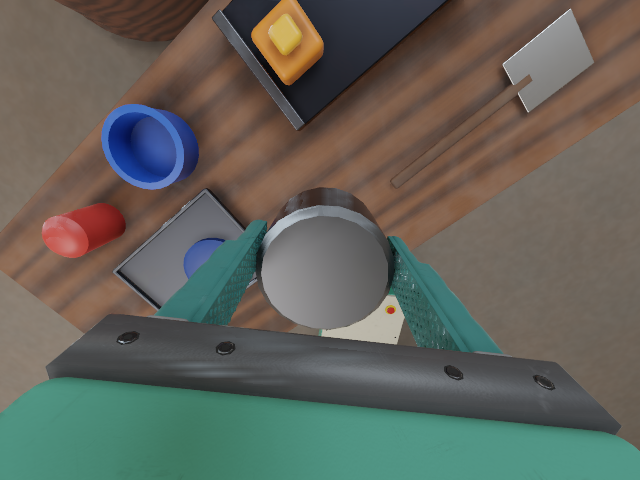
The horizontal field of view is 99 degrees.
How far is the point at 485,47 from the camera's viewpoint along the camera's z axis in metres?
0.351

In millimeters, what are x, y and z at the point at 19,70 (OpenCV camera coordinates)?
(-1187, -670, 1084)

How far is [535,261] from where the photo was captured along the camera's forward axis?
135.1 centimetres

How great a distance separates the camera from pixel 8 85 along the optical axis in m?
1.103

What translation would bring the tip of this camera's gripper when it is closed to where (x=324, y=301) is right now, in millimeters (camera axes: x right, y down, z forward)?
(-1, 38, -29)

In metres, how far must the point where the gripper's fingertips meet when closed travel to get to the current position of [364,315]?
0.060

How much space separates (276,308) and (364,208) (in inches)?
3.62

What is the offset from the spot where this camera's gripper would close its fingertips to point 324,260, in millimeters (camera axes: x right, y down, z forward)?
(-2, 10, -40)

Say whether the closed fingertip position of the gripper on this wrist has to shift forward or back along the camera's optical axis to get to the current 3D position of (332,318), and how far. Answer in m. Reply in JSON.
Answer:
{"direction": "back", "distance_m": 0.024}

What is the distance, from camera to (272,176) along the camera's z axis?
411 mm

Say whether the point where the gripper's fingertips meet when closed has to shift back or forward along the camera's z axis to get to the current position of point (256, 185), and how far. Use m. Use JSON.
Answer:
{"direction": "forward", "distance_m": 0.208}

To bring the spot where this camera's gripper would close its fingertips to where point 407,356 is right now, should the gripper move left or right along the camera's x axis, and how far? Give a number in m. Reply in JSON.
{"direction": "right", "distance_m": 0.019}

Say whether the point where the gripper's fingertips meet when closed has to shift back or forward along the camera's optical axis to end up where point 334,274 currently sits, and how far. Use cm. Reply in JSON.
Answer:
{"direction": "back", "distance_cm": 3.6}

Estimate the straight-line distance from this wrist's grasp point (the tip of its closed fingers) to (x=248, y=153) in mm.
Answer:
255

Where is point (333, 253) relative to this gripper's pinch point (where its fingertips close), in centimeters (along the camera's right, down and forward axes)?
(0.4, 0.6, -4.1)

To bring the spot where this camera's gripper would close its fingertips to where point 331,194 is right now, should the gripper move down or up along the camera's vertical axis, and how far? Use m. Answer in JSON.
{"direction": "up", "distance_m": 0.034}

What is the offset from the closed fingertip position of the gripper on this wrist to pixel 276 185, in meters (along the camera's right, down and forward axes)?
(-0.070, -0.085, 0.208)

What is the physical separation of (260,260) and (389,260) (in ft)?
0.263

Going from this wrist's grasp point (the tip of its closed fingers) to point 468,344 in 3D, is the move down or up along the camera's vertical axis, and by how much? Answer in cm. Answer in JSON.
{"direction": "down", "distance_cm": 3.5}

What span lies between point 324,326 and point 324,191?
3.77 inches
